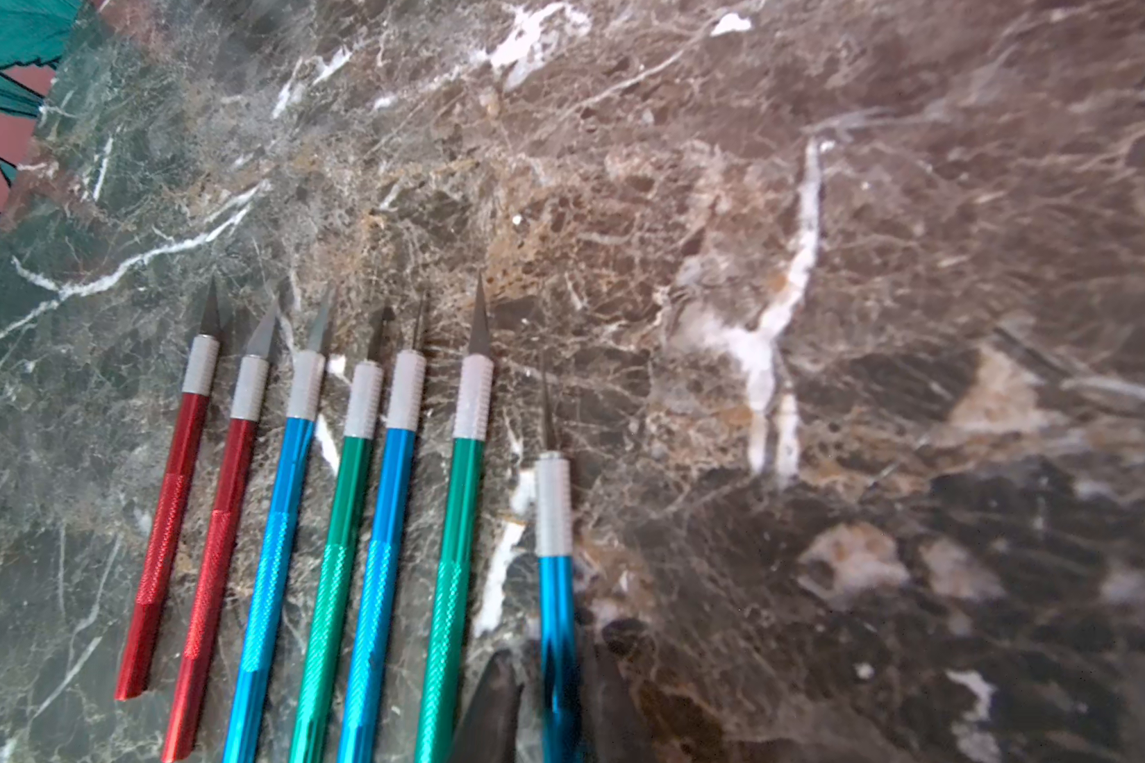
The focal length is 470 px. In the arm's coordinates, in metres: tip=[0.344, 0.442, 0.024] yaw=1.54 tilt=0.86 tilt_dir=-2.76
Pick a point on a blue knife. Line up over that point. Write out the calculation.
Blue knife: at (553, 594)
Going straight down, the gripper lands at: (553, 666)
Gap right in the picture ≈ 0.000 m
Gap up in the picture ≈ 0.013 m
Picture right, in the arm's axes = (cos(yaw), sin(yaw)) = (cos(1.54), sin(1.54)) = (0.031, 1.000)
Picture up, in the arm's axes = (-sin(yaw), cos(yaw)) = (-1.000, 0.031)
Move = gap right * picture right + gap up * picture up = 0.000 * (0.031, 1.000) + 0.013 * (-1.000, 0.031) = (-0.013, 0.000) m
Target = tip + move = (0.344, 0.442) + (-0.013, 0.000) = (0.331, 0.442) m
Distance to move = sqrt((-0.013)^2 + 0.000^2) = 0.013 m
Already lined up (within 0.02 m)? 0.013 < 0.02, so yes
